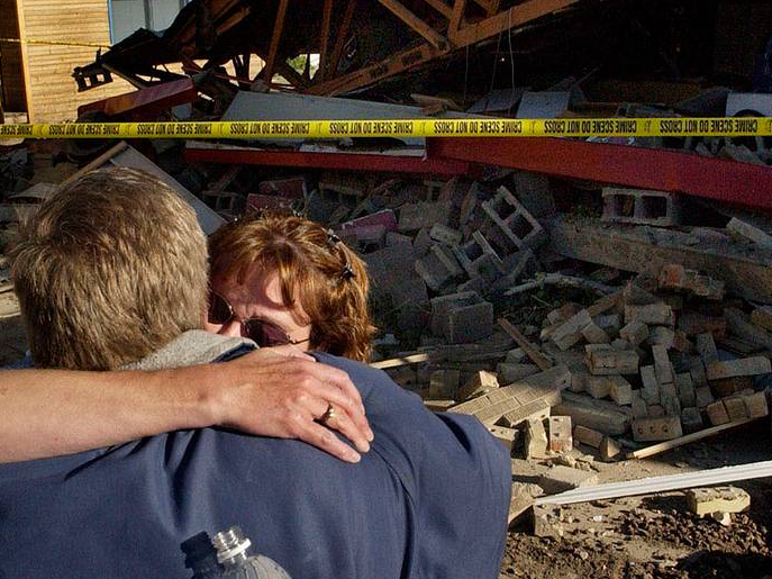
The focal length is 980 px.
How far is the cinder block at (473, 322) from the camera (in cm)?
608.2
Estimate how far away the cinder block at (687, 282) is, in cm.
538.7
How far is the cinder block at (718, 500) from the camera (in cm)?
406.6
